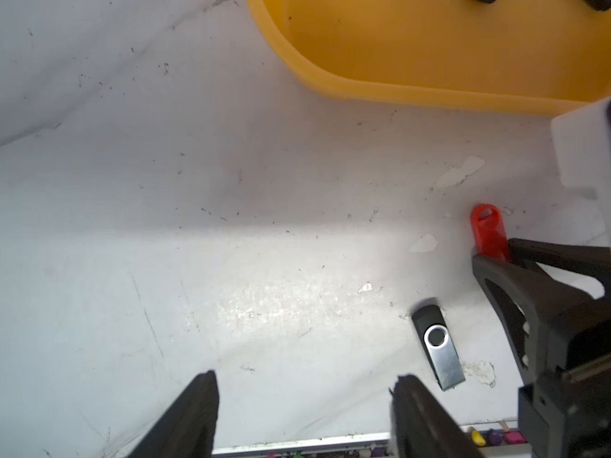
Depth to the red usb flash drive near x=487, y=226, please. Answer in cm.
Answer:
19.1
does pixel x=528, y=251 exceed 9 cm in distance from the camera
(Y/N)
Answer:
Y
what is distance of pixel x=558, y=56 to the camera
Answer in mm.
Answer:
179
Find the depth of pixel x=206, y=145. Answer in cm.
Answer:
18.1
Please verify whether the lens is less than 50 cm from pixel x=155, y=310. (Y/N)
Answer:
Y
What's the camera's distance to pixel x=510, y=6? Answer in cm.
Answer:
17.2
